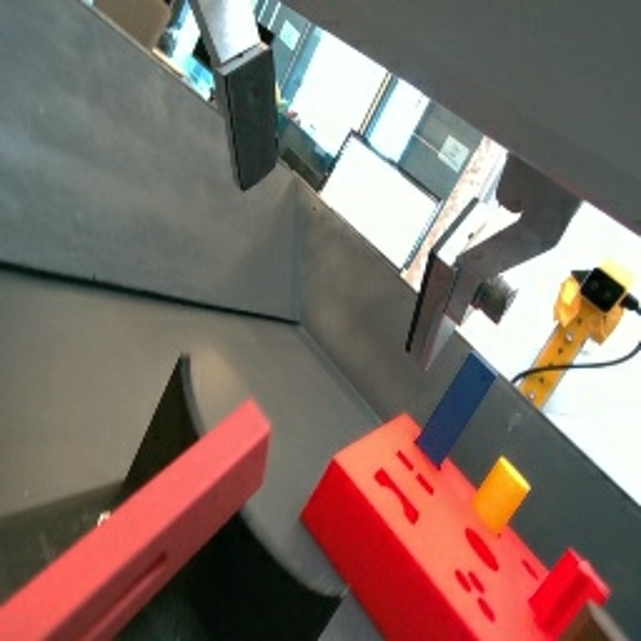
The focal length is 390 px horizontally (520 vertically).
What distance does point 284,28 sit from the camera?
16.017ft

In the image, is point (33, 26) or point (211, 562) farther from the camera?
point (33, 26)

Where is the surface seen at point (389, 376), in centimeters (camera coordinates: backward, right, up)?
(-59.2, 11.5, -6.4)

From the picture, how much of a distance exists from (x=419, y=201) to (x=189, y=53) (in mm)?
2541

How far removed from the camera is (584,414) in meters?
0.692

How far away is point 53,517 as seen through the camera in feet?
0.596

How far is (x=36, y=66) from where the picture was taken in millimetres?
319

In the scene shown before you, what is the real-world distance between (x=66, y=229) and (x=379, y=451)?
30.7 cm

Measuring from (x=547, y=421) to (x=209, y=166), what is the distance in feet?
1.665

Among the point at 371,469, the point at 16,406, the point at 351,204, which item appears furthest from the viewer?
the point at 351,204

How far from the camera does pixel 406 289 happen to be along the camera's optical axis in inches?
23.98

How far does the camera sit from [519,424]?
0.523 meters

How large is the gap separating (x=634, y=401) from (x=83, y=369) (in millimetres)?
818

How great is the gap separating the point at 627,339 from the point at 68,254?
1.022 metres

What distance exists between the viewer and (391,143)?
4.485 meters

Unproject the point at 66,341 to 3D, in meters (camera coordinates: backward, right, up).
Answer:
(-0.278, -0.177, -0.011)

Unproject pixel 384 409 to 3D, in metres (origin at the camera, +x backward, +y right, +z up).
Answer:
(-0.584, 0.106, -0.100)

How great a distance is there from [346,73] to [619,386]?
454.0 cm

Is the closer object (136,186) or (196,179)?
(136,186)

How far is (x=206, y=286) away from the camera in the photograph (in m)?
0.465

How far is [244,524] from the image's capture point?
0.181m

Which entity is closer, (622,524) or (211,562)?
(211,562)

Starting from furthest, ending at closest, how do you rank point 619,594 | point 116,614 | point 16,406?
point 619,594
point 16,406
point 116,614
